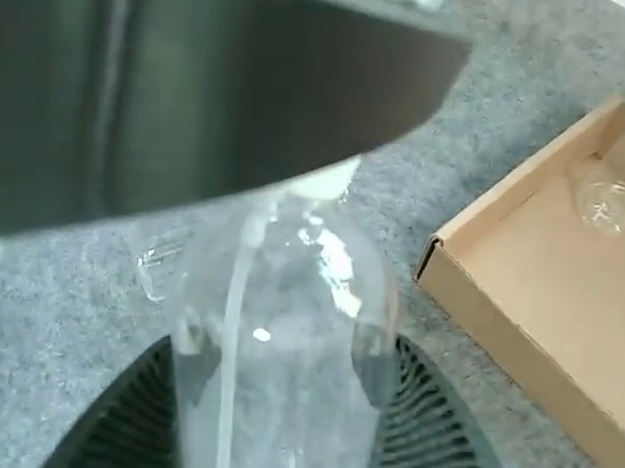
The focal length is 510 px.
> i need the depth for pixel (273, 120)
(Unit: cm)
roughly 10.4 centimeters
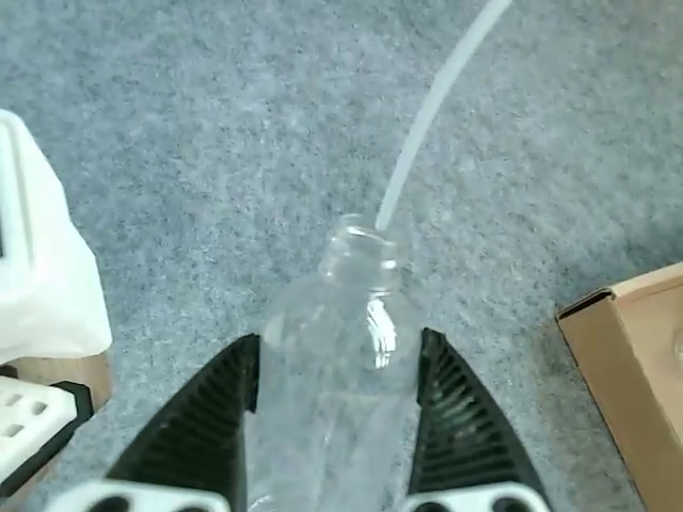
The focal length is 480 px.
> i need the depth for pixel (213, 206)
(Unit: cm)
roughly 22.9 centimeters
